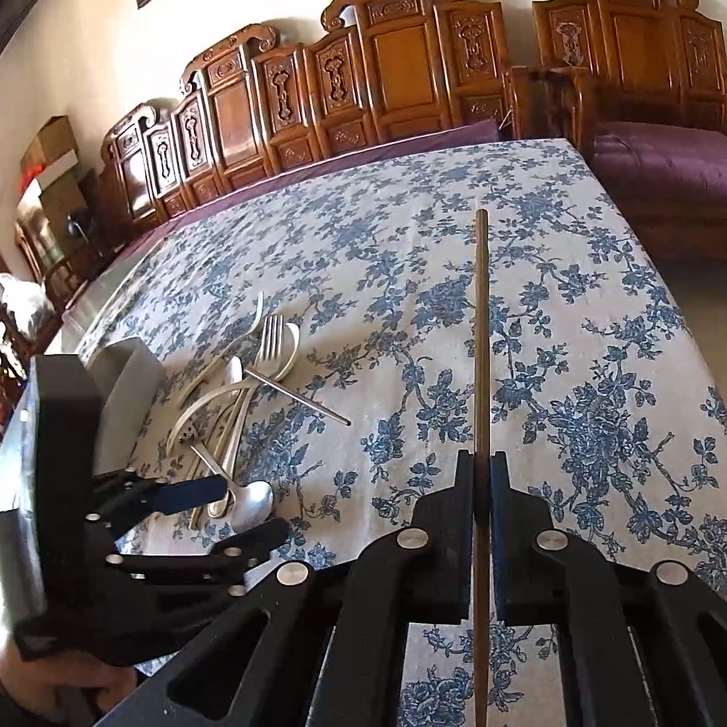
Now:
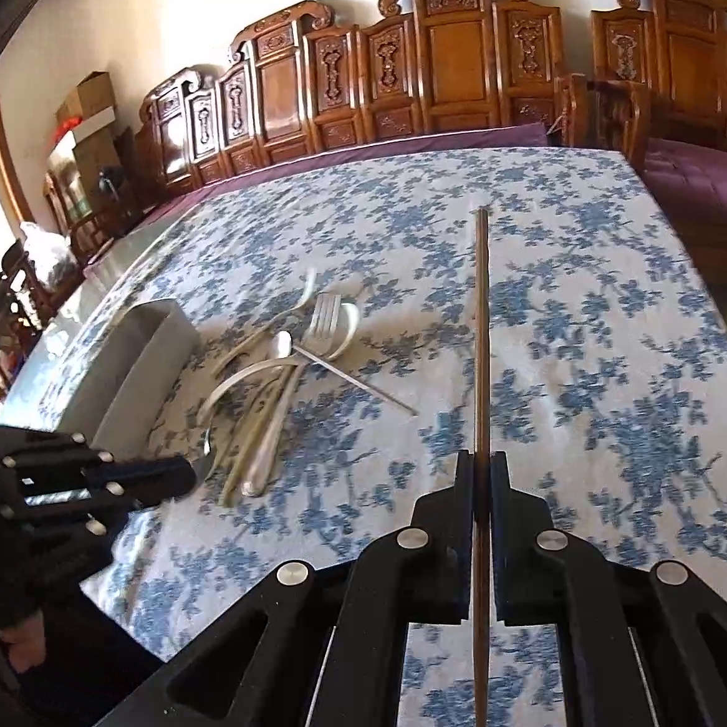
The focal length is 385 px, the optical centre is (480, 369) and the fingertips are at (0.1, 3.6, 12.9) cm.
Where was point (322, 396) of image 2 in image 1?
[274, 416]
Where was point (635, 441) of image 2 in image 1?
[576, 429]
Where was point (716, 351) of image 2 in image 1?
[664, 328]
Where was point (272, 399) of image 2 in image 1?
[230, 423]
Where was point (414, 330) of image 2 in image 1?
[355, 342]
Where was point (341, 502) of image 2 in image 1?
[293, 515]
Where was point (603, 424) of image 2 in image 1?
[542, 416]
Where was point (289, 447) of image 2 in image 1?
[246, 467]
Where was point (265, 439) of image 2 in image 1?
[225, 462]
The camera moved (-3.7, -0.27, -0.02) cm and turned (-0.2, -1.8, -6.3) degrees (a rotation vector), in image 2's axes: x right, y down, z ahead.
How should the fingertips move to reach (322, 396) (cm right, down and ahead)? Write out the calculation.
In image 1: (274, 416)
Lens distortion: too large to triangulate
Estimated depth: about 27.8 cm
Right of the camera: about -12.2 cm
Down from the camera: about 2.1 cm
From the fingertips = (right, down, depth) - fingertips = (-12.2, 2.1, 27.8) - (0.1, 3.6, 12.9) = (-12.3, -1.5, 14.9) cm
Would closing now pinch that exact spot? no
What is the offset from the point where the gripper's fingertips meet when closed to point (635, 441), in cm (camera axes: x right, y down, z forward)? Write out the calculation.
In image 1: (576, 429)
Lens distortion: too large to triangulate
Estimated depth: about 23.3 cm
Right of the camera: about 10.0 cm
Down from the camera: about 4.6 cm
From the fingertips = (right, down, depth) - fingertips = (10.0, 4.6, 23.3) - (0.1, 3.6, 12.9) = (9.9, 1.0, 10.4) cm
Would closing now pinch that exact spot? no
